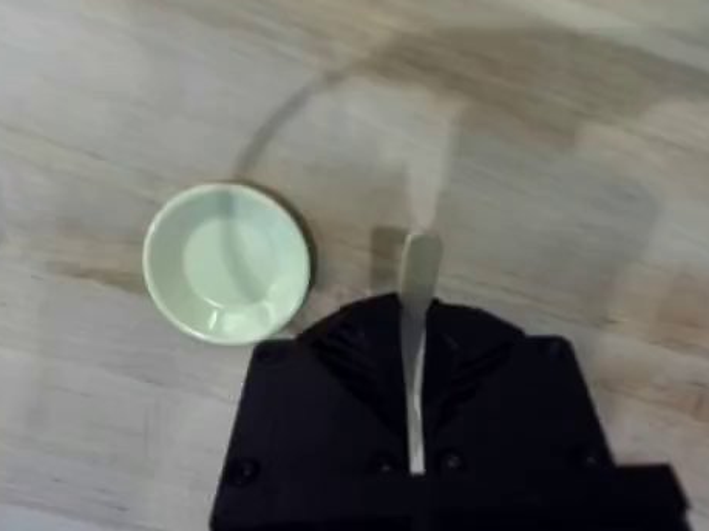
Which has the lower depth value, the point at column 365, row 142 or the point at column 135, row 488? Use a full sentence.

Of the point at column 365, row 142 and the point at column 135, row 488, the shallower in depth is the point at column 365, row 142.

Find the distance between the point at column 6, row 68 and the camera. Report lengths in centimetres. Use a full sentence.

The estimated depth of the point at column 6, row 68 from the camera is 27.2 centimeters.

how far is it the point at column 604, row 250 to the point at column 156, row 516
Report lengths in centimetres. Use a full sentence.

The straight-line distance between the point at column 604, row 250 and the point at column 156, row 516 is 28.3 centimeters.

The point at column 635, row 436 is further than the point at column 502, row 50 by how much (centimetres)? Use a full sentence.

The front-to-back separation from the point at column 502, row 50 back to the point at column 635, row 436 is 4.5 centimeters.

